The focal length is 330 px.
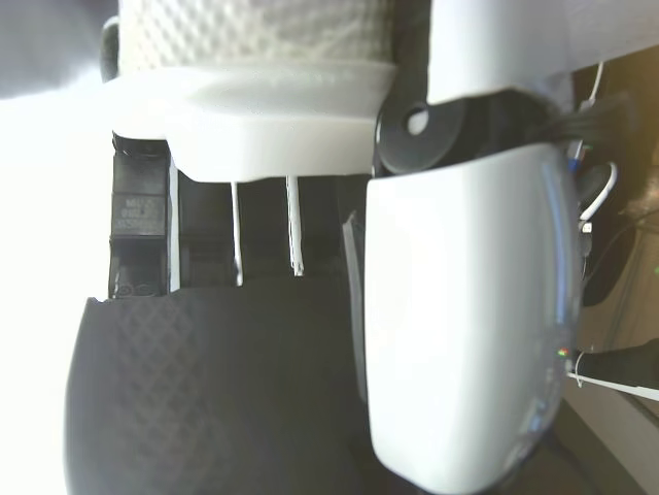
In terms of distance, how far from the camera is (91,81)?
30.5 centimetres
